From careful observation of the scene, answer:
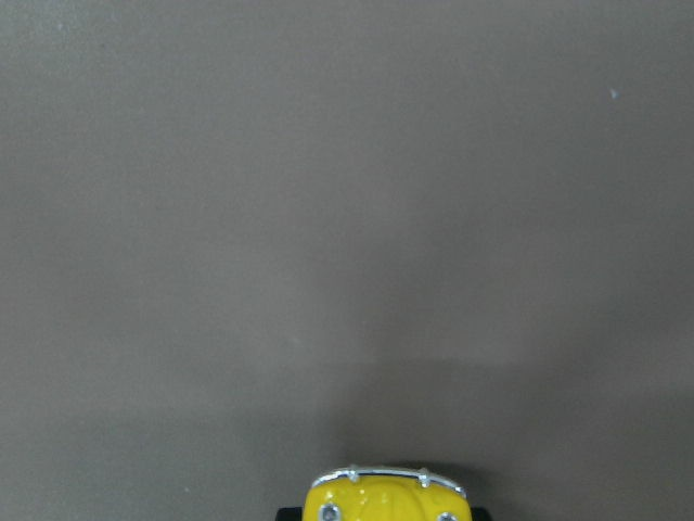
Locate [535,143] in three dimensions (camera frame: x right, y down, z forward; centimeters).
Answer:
(5.6, -3.6, 15.1)

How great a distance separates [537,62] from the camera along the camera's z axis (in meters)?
0.147

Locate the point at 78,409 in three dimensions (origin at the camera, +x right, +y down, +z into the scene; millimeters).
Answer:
(-88, 48, 165)

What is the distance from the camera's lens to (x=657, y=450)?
16.4cm

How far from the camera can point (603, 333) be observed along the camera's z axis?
0.522 feet

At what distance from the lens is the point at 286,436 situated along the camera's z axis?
0.544ft

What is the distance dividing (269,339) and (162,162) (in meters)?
0.064

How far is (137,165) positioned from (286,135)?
0.047m

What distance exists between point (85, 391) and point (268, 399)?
60 millimetres

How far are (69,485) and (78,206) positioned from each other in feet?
0.309

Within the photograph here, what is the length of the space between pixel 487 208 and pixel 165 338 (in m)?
0.109

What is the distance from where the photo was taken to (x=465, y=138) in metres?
0.151

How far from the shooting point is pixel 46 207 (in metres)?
0.156

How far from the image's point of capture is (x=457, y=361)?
161 mm

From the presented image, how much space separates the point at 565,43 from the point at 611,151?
34mm

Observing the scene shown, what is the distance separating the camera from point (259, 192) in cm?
15.4

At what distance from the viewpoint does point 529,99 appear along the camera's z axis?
0.149 m

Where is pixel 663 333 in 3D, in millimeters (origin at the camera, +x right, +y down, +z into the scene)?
(100, 22, 159)
